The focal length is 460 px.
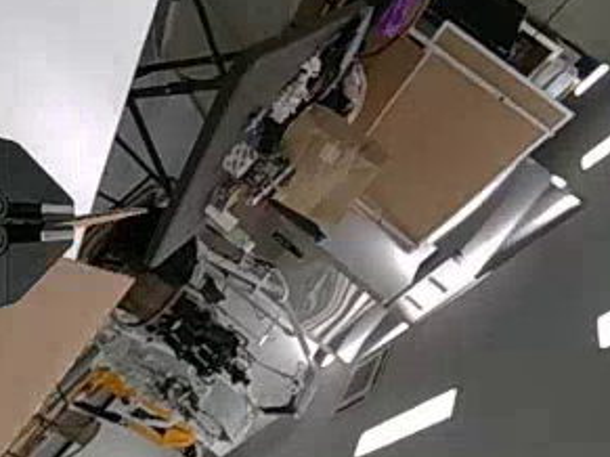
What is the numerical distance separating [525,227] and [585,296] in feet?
2.430

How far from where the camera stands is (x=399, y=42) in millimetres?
2827

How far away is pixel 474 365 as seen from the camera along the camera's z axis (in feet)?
11.711

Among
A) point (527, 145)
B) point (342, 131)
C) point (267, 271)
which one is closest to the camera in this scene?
point (342, 131)

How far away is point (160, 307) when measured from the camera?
2018 mm

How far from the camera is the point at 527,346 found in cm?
320.2

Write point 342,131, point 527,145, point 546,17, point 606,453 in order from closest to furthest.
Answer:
point 342,131, point 606,453, point 527,145, point 546,17

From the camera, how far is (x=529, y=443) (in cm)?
257.4

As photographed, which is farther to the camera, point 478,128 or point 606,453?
point 478,128

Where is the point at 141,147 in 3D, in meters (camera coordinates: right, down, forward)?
(-0.954, -0.472, 2.549)

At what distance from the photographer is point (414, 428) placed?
3.647 meters

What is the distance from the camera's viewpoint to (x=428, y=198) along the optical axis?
3.223m

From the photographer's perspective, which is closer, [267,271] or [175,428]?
[267,271]

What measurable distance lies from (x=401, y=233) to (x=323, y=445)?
9.066 feet

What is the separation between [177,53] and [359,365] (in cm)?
458.0

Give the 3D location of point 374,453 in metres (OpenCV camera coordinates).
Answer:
(0.568, 1.895, 3.902)

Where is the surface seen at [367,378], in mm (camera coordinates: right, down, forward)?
(689, 1687, 5224)

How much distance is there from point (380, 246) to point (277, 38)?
4.328 meters

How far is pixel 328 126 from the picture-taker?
150.8 cm

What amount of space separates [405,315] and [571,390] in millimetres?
2025

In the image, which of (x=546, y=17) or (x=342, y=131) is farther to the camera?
(x=546, y=17)

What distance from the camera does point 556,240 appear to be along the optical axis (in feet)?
12.721

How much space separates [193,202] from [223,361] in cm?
191.4
